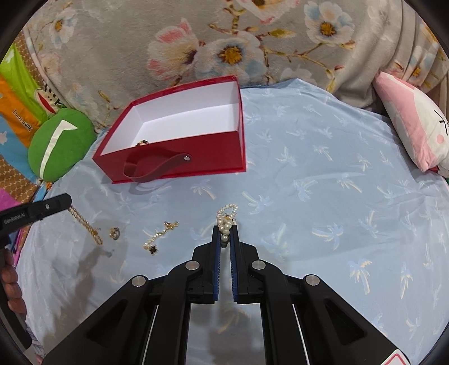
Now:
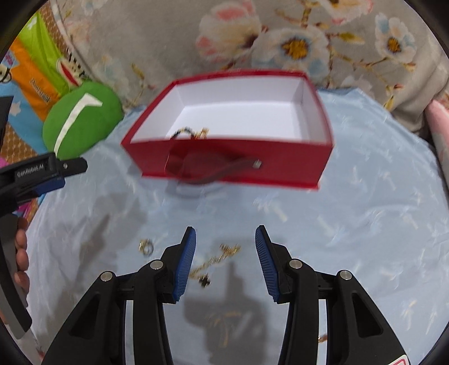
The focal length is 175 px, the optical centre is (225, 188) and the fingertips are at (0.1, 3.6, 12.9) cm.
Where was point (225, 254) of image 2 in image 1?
[167, 228]
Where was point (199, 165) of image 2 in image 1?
[146, 166]
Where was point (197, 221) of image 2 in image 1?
[149, 208]
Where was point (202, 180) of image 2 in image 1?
[147, 177]
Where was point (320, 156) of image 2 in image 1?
[233, 142]
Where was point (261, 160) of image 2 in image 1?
[189, 154]
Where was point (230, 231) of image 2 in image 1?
[173, 211]
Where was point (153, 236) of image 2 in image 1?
[119, 225]
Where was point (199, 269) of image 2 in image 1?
[150, 242]
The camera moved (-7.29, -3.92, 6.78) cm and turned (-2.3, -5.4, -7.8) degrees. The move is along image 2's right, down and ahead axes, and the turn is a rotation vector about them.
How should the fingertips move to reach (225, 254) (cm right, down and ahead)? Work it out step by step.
Match in image 1: (167, 228)
Lens distortion: too large to triangulate
Depth by eye ≈ 20.5 cm
Right of the camera ≈ 0.0 cm
Down from the camera ≈ 8.1 cm
From the fingertips = (right, down, depth) - fingertips = (0.0, 8.1, 20.5) - (0.1, 3.6, 12.9) = (-0.1, 4.5, 7.6) cm
Would the fingertips close on that exact spot? no
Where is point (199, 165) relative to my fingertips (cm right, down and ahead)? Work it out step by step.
Match in image 1: (146, 166)
Lens distortion: too large to triangulate
Depth by eye ≈ 26.0 cm
Right of the camera ≈ -4.0 cm
Down from the camera ≈ -3.5 cm
From the fingertips = (right, down, depth) - fingertips = (-4.0, -3.5, 26.0) - (0.1, 3.6, 12.9) = (-4.1, -7.1, 13.1) cm
Would the fingertips close on that exact spot? no
